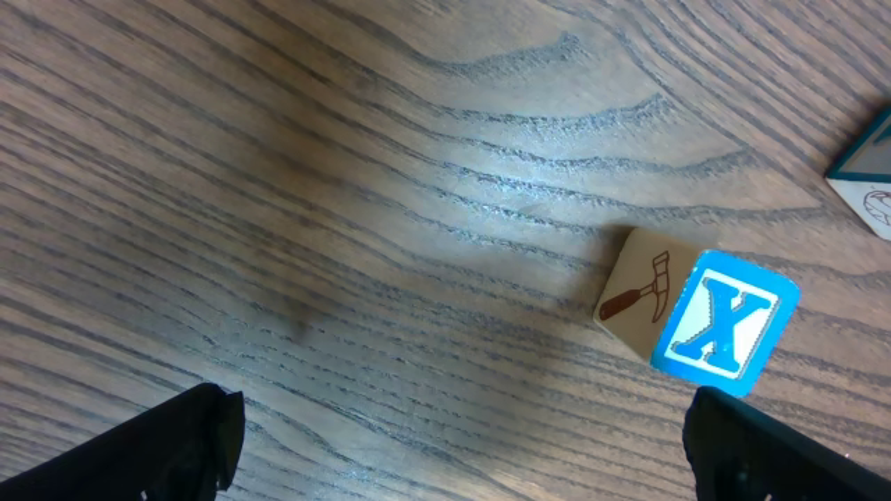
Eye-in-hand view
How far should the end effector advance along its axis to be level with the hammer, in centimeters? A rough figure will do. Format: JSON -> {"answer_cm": 3}
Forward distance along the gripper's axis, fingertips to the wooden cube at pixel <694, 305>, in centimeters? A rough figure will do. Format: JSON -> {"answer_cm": 2}
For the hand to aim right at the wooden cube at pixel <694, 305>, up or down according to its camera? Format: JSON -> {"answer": "up"}
